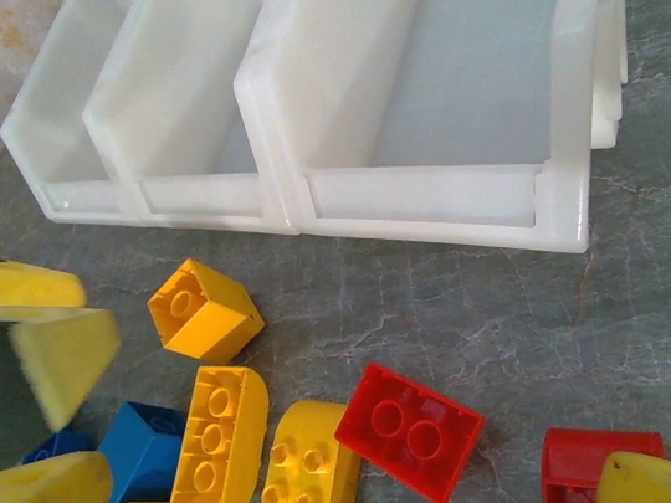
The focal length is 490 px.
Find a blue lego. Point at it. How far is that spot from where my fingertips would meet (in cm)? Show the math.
Where the fingertips would meet: at (356, 476), depth ≈ 9.3 cm
Blue lego: at (141, 446), depth ≈ 22.0 cm
Ahead = object depth − fingertip depth = 22.0 − 9.3 = 12.7 cm
Right of the fingertips ≈ -9.7 cm
Down from the fingertips ≈ 3.4 cm
Straight-line distance = √(ahead² + right² + down²) = √(12.7² + (-9.7)² + 3.4²) = 16.3 cm
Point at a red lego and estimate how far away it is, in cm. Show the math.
Pixel: (411, 431)
Edge pixels: (388, 472), (428, 391)
Size in the image = √((428 − 388)² + (472 − 391)²) = 90 px
Physical size ≈ 3.1 cm
Distance from the camera = focal length × physical size / size in the image = 490 × 3.1 / 90 = 16.9 cm
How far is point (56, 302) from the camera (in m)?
0.218
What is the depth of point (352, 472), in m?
0.190
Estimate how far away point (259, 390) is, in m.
0.219
